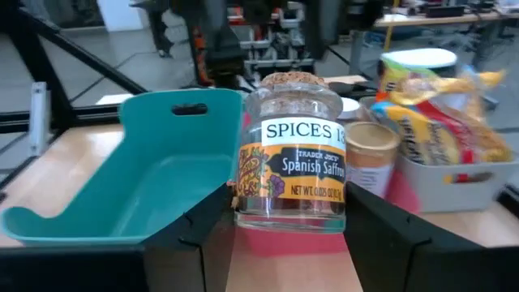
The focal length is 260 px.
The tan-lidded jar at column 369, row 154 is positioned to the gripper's right.
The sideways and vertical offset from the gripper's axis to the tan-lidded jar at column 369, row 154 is 4.0 inches to the right and 1.9 inches down.
